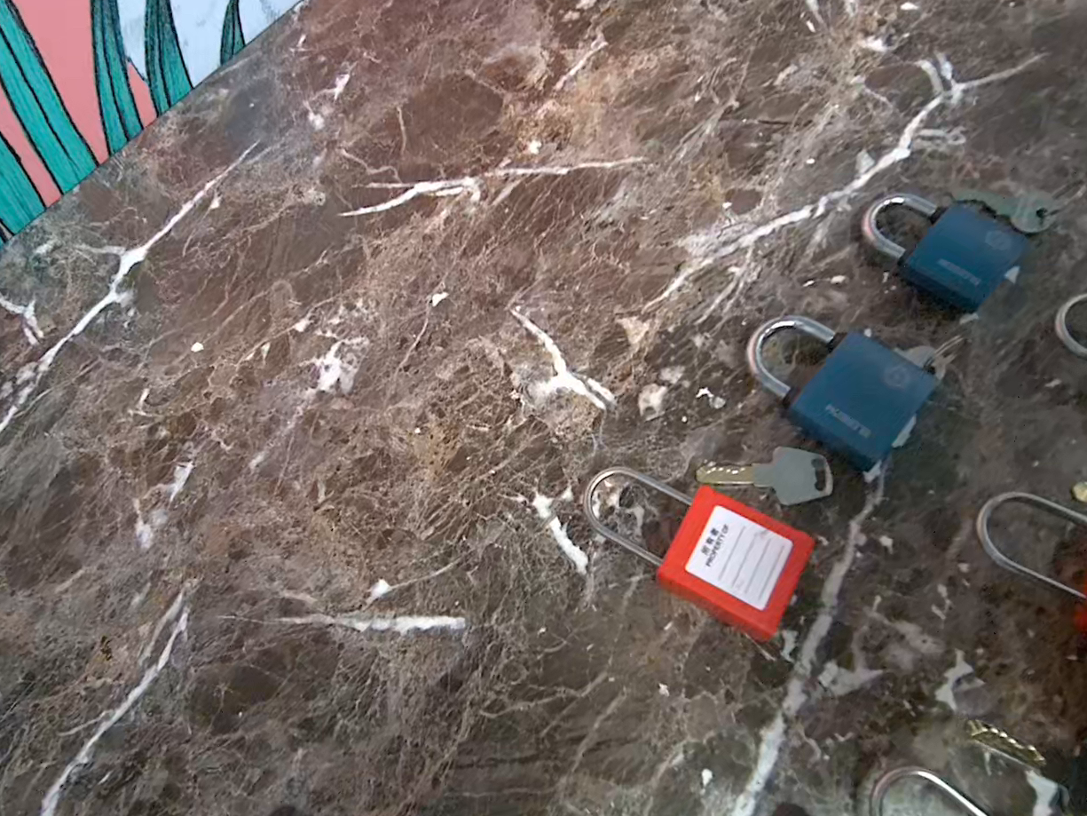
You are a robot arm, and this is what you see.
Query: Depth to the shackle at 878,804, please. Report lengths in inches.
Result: Depth: 8 in.
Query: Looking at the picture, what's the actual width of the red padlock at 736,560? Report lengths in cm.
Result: roughly 4 cm
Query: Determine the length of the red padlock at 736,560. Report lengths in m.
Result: Around 0.09 m, longest side.
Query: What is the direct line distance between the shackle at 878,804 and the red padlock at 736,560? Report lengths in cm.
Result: About 9 cm apart.
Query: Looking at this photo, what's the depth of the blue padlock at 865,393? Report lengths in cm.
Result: I'd say 24 cm.
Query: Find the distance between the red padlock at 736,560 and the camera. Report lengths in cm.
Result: Somewhere near 22 cm.
